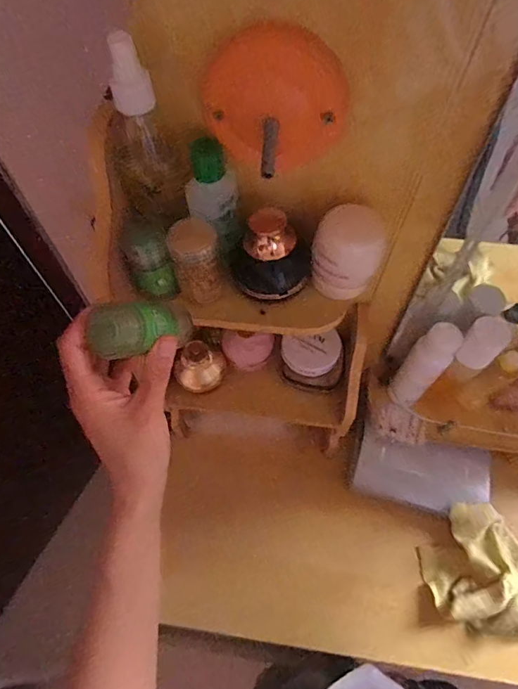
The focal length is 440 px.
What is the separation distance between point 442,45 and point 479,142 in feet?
0.243

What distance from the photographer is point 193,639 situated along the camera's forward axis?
1.863 feet

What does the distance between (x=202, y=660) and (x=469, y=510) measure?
40.7 cm

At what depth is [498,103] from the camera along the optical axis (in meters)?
0.293

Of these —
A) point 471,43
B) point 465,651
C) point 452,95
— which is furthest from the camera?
point 465,651

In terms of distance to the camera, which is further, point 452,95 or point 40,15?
point 40,15

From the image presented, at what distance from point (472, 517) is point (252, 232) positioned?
1.668 ft

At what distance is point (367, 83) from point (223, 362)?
337 millimetres

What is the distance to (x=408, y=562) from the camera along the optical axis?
60.5 centimetres

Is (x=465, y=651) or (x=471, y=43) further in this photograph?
(x=465, y=651)

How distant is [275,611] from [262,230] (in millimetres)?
508

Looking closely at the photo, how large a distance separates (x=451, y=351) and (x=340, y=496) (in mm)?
272

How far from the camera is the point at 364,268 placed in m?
0.374

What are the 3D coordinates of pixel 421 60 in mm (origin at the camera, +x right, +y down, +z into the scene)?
(104, -183, 285)

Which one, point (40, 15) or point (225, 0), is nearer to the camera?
point (225, 0)

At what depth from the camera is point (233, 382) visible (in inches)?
22.24

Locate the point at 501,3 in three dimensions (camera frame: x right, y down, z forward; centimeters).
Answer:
(13.4, -18.9, 24.6)

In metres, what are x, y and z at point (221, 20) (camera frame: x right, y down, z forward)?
(-0.024, -0.209, 0.282)

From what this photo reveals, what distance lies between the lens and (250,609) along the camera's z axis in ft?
1.945

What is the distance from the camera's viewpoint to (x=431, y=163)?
1.108 ft

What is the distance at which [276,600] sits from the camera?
1.962 feet

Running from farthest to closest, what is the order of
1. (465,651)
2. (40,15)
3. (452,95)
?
(40,15) → (465,651) → (452,95)

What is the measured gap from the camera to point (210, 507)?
0.647 metres
